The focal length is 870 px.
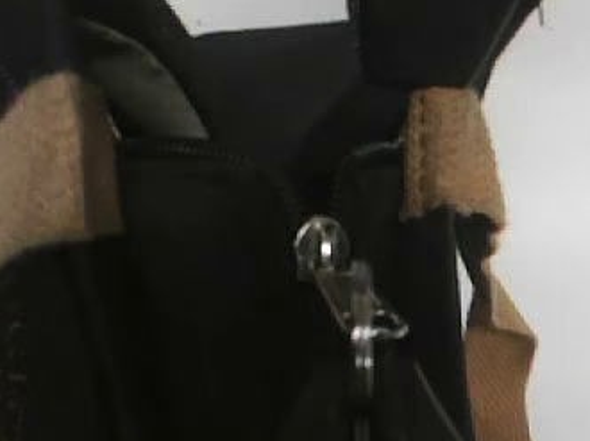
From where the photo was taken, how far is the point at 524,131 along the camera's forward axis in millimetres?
397

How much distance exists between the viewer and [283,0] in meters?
0.37

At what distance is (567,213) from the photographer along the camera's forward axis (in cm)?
39.6

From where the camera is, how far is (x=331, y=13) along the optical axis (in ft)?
1.24

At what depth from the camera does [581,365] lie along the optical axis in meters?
0.39

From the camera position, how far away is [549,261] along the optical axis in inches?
15.35

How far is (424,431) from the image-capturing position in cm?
9.5

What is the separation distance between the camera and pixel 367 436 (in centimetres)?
10.2

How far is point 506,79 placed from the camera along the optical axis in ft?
1.31
